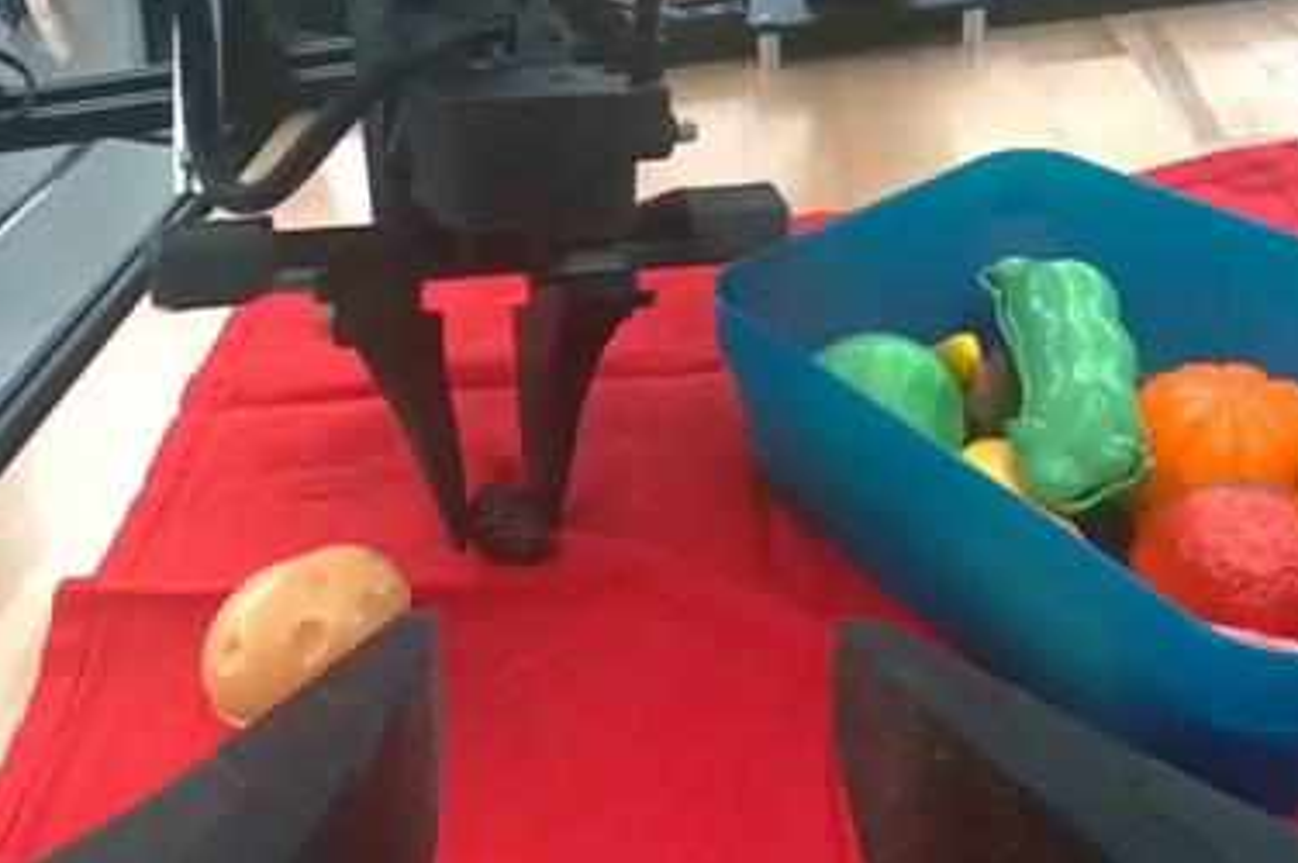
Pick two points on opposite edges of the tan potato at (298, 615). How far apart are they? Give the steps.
True span ≈ 5.6 cm
Edges: (205, 685), (379, 555)
Span in the image = sqrt((379 - 205)^2 + (685 - 555)^2) = 217 px
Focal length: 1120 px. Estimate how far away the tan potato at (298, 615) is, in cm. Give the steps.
Distance from the camera = focal length * true span / span in the image = 1120 * 5.6 / 217 = 28.9 cm
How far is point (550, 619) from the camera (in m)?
0.314
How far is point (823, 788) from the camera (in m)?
0.255
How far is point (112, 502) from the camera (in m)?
0.402
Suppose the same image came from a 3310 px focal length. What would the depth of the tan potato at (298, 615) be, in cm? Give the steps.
Distance from the camera = focal length * true span / span in the image = 3310 * 5.6 / 217 = 85.4 cm
